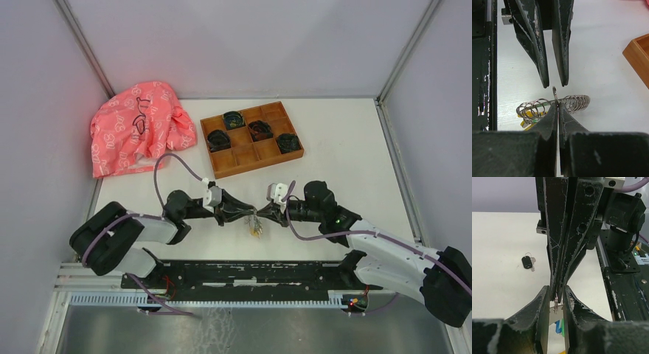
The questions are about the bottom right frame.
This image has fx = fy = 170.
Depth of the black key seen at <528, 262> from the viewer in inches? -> 16.5 in
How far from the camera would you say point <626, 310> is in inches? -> 12.6 in
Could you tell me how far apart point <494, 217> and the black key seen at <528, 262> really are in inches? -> 12.3 in
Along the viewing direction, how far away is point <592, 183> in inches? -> 5.1 in
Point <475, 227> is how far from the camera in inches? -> 22.2 in
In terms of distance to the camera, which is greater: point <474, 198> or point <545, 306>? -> point <474, 198>
